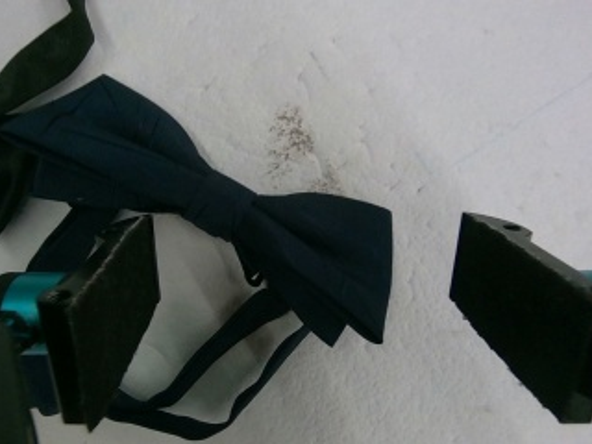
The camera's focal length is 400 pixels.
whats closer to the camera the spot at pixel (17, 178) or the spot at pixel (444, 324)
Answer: spot at pixel (17, 178)
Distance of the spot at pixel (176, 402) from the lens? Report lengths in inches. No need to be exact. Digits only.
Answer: 5
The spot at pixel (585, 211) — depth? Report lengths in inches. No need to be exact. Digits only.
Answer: 6
